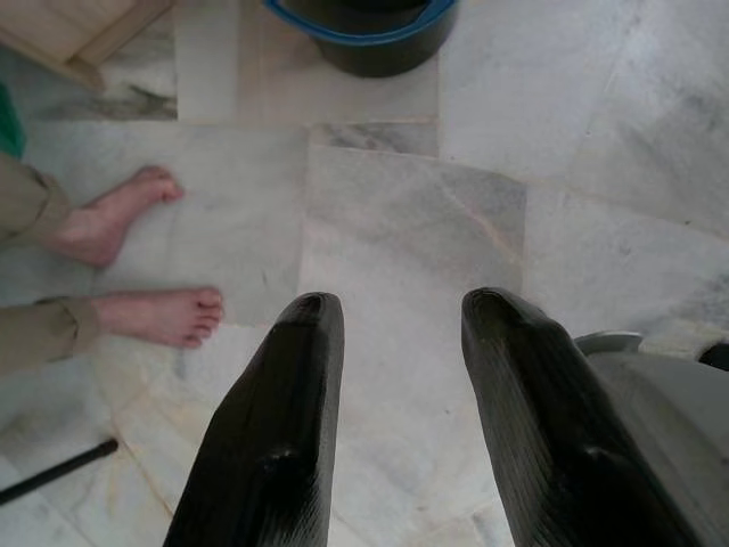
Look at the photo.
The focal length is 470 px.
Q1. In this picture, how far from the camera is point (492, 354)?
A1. roughly 7.9 cm

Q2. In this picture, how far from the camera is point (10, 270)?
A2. roughly 83.0 cm

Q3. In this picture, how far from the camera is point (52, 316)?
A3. roughly 60.2 cm

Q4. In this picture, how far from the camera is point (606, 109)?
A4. roughly 63.8 cm

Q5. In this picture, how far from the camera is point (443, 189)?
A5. roughly 66.7 cm

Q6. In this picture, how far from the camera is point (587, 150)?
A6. roughly 63.7 cm

